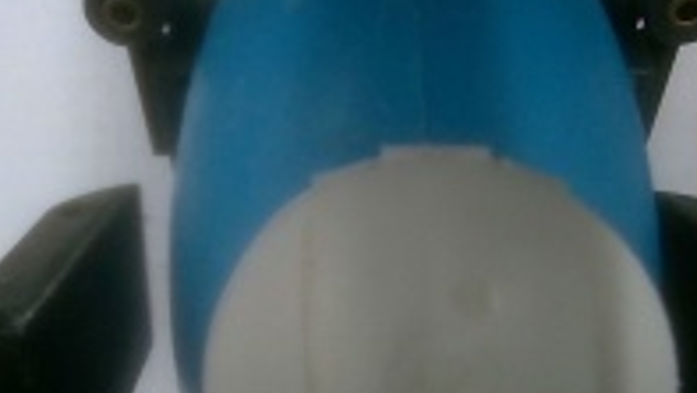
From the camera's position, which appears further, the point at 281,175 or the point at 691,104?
the point at 691,104

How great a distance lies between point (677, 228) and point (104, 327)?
2.67 inches

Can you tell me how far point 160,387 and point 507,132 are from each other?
1.105ft

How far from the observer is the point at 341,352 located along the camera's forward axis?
0.164 feet

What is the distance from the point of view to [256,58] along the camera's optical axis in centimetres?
7.8

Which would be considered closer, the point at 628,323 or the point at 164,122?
the point at 628,323

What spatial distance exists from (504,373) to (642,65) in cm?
5.1

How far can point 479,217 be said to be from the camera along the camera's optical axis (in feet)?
0.176

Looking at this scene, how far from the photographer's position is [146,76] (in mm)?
105

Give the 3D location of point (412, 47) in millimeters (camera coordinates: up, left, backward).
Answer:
(14, -6, -73)

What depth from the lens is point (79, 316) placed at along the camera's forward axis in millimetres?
79

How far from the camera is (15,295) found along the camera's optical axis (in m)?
0.072

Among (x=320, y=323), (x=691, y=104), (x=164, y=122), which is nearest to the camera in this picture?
(x=320, y=323)

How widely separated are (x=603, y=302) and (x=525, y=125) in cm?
2.0

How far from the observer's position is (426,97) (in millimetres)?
68

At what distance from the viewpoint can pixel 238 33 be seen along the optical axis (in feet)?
0.268

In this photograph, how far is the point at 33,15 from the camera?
359 millimetres

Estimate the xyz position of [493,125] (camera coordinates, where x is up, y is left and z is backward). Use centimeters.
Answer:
(0.6, -1.2, -6.7)

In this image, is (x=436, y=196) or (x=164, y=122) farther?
(x=164, y=122)

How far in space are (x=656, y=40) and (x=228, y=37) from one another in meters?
0.045

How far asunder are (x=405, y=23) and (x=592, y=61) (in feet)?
0.064

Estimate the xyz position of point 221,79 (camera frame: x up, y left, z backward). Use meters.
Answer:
(0.012, 0.013, -0.081)

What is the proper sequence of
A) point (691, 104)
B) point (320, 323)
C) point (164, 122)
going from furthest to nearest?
point (691, 104), point (164, 122), point (320, 323)
